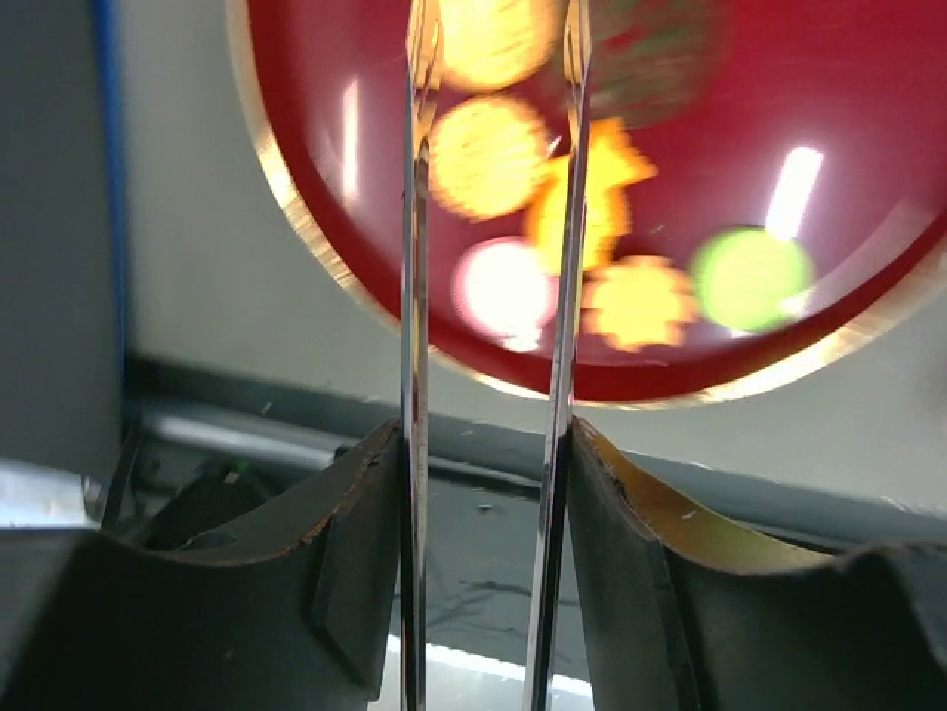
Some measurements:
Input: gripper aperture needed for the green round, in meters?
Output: Somewhere near 0.043 m.
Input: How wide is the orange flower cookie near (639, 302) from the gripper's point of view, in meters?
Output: Around 0.047 m across.
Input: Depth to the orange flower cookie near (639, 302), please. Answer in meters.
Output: I'd say 0.247 m.
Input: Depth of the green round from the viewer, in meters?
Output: Roughly 0.241 m.
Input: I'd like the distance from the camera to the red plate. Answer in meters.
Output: Roughly 0.225 m.
